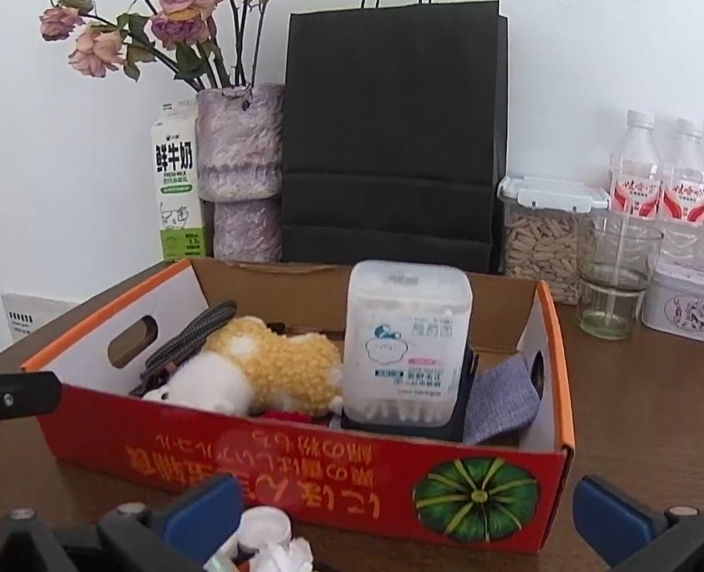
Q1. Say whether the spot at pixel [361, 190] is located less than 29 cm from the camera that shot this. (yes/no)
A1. no

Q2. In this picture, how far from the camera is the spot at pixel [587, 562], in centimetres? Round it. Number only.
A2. 21

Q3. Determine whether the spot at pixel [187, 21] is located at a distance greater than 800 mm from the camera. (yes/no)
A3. no

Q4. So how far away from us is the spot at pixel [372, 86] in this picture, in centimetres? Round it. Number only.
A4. 54

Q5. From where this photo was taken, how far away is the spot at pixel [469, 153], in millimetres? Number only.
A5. 510

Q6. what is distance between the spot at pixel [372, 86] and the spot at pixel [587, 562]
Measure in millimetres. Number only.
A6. 496

